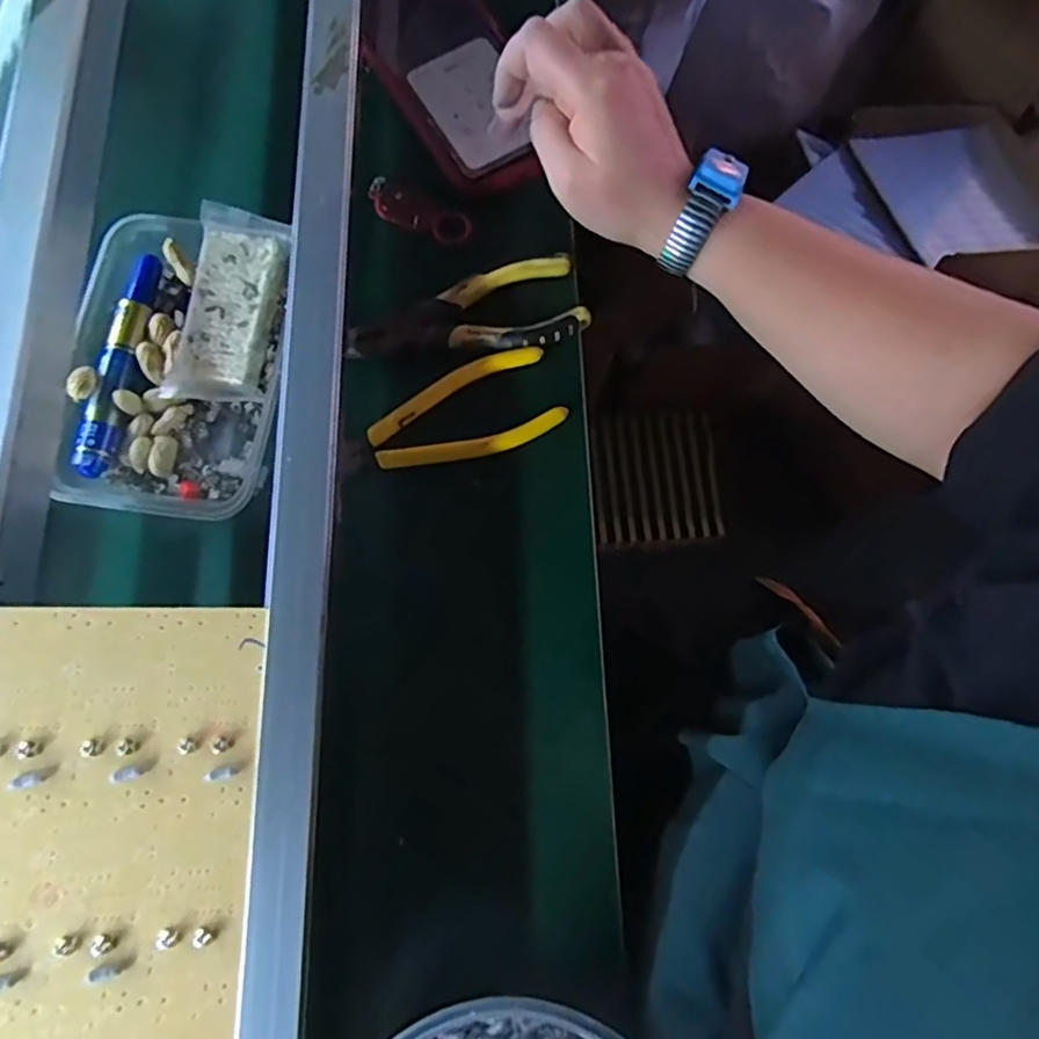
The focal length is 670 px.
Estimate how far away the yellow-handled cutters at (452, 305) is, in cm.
38.0
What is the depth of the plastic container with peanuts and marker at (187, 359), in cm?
36.4
